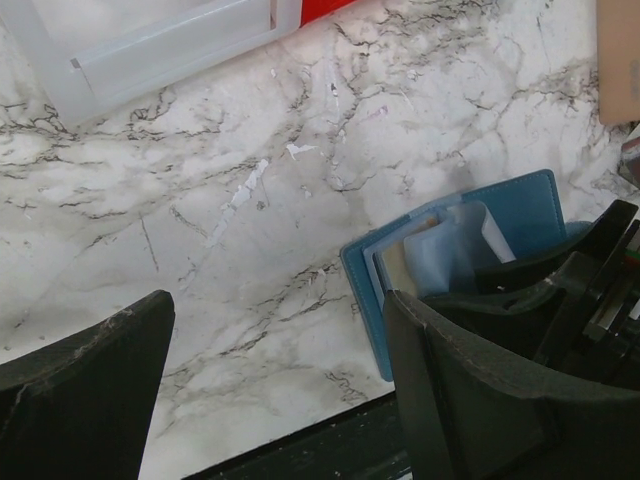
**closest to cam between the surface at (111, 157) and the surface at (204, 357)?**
The surface at (111, 157)

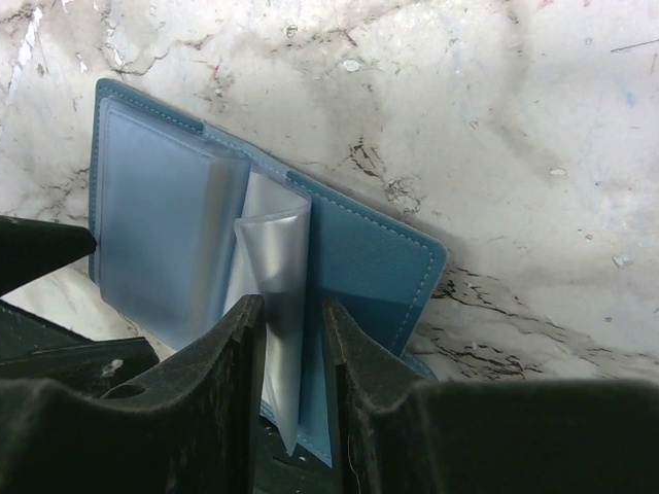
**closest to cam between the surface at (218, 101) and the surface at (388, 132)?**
The surface at (388, 132)

